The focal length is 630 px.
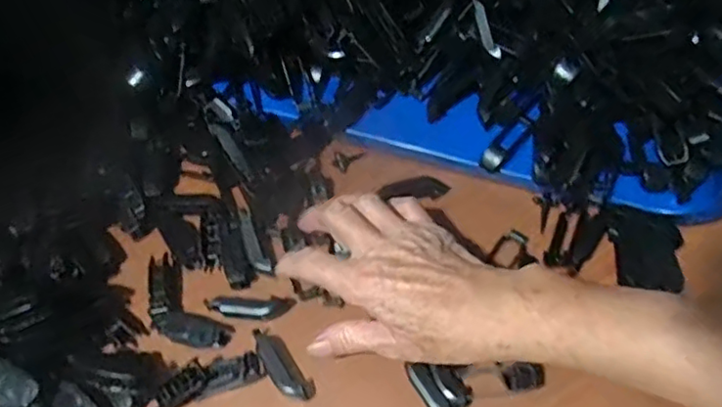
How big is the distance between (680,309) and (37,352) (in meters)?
0.37

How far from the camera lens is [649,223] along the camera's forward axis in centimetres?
43.0

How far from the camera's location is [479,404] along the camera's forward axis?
1.281 ft

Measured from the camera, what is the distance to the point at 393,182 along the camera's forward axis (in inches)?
18.97

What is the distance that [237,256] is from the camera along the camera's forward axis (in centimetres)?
44.8

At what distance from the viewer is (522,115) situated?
1.563 ft

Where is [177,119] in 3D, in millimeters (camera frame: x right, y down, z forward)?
(-147, -67, 507)

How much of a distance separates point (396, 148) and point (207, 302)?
18.0 centimetres

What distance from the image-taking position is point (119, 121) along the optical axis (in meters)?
0.48

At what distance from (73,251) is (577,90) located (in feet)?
1.24

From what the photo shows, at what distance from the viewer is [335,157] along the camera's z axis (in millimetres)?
498

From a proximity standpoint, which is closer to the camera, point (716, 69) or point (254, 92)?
point (716, 69)

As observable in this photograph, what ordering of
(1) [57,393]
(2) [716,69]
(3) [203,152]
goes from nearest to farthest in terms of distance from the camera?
(1) [57,393]
(2) [716,69]
(3) [203,152]

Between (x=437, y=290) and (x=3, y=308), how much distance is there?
0.28 meters

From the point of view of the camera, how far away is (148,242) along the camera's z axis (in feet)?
1.55

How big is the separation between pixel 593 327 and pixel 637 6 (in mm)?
247

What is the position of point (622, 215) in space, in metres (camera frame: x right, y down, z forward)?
(0.182, 0.008, 0.439)

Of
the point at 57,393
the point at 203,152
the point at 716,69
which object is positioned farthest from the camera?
the point at 203,152

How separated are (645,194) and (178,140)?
1.166 feet

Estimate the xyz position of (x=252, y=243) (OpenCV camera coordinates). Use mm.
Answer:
(-77, 28, 451)

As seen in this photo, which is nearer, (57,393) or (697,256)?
(57,393)

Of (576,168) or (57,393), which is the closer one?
(57,393)

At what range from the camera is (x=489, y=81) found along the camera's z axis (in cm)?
47.7
